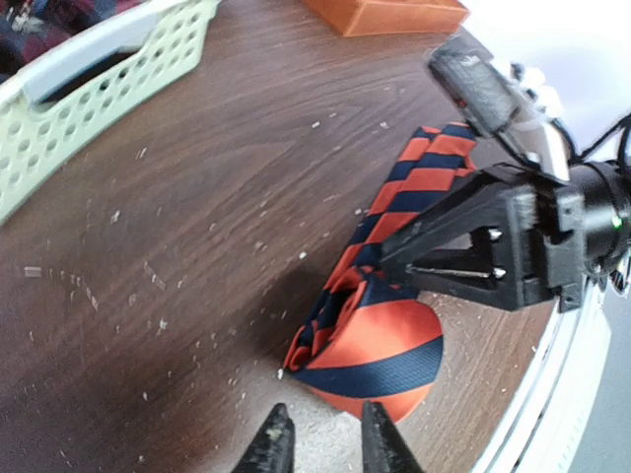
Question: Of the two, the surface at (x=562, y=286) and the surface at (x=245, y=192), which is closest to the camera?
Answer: The surface at (x=562, y=286) is closer to the camera.

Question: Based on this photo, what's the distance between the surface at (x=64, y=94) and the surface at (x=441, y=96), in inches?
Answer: It's about 13.8 in.

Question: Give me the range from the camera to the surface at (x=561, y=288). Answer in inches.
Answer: The camera is 5.1 in from the surface at (x=561, y=288).

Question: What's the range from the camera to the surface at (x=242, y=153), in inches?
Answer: That's 8.4 in.

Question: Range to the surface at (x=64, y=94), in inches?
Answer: Approximately 5.0 in.

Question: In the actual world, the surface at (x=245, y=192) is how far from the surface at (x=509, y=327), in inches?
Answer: About 9.3 in, straight-line.

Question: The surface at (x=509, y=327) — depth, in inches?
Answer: It's about 9.7 in away.

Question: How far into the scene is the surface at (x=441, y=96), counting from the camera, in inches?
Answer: Its depth is about 13.1 in.

